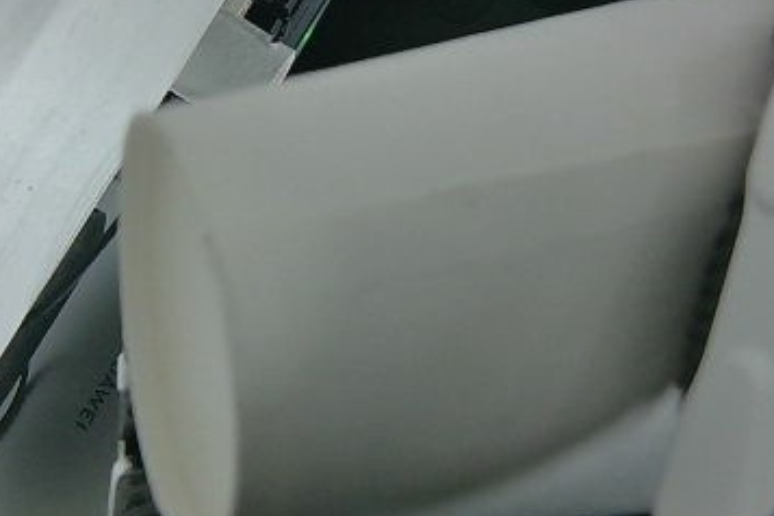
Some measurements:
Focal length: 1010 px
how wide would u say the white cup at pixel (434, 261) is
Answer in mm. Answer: Roughly 50 mm.
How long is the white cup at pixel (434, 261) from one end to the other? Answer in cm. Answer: Roughly 7.0 cm.
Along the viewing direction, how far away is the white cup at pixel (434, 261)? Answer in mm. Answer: Roughly 105 mm.
